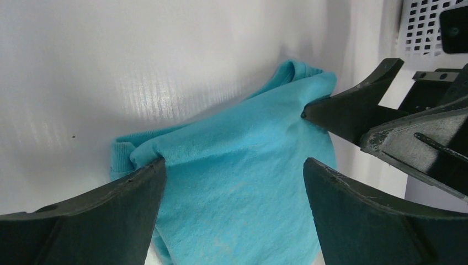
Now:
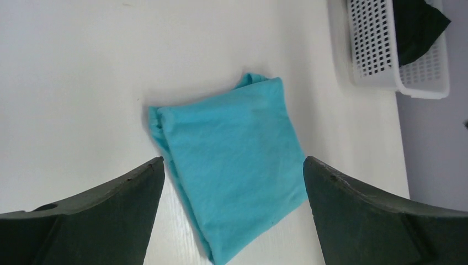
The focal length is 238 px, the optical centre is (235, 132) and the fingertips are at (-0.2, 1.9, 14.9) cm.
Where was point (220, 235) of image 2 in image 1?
out of view
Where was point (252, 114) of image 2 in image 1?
[289, 134]
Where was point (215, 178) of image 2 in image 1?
[230, 246]
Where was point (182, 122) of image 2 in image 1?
[178, 163]
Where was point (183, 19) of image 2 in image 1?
out of view
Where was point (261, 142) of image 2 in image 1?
[297, 175]
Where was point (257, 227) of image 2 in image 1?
out of view
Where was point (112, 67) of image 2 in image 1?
out of view
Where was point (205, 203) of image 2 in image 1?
out of view
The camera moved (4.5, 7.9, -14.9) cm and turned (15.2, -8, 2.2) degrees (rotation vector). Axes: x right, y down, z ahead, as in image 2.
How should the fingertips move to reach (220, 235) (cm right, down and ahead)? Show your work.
In image 1: out of view, so can't triangulate
Estimated depth ~ 31.0 cm
Right of the camera = (x - centre x) * depth / focal length = (220 - 235) * 31.0 / 238 = -2.0 cm
Down from the camera = (y - centre y) * depth / focal length = (235 - 132) * 31.0 / 238 = 13.4 cm
From the fingertips = (right, down, depth) - fingertips = (-2.0, 13.4, 31.0) - (-0.2, 1.9, 14.9) = (-1.8, 11.5, 16.1) cm
Would the fingertips close on that exact spot? no
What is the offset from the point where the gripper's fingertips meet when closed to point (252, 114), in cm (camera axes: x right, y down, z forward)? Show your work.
In image 1: (289, 134)
Lens distortion: small
With the camera's turn undone = (289, 134) rotated by (-15.2, 8, -2.2) degrees = (330, 197)
Disparity in y = 197 - 114 = 83 px
Pixels from centre = 197 - 132 = 65 px
Depth = (focal length * move down - pixels from centre * move ahead) / disparity = (238 * 7.9 - 65 * (-14.9)) / 83 = (1880.2 - (-968.5)) / 83 = 2848.7 / 83 = 34.3 cm
Right of the camera = (x - centre x) * depth / focal length = (252 - 235) * 34.3 / 238 = 2.4 cm
Down from the camera = (y - centre y) * depth / focal length = (114 - 132) * 34.3 / 238 = -2.6 cm
From the fingertips = (right, down, depth) - fingertips = (2.4, -2.6, 34.3) - (-0.2, 1.9, 14.9) = (2.6, -4.5, 19.4) cm
Would the fingertips close on that exact spot? no
